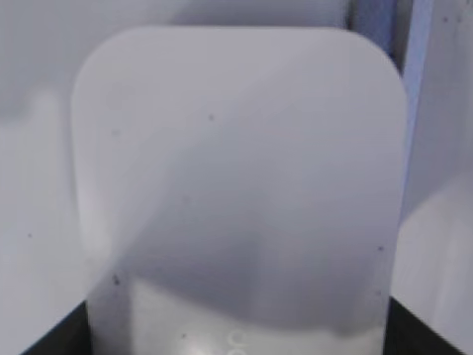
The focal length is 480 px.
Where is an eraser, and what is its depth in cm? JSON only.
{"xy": [239, 197], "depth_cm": 9.1}
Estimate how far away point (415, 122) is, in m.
0.127
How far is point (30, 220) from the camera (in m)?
0.124
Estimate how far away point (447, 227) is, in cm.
14.0
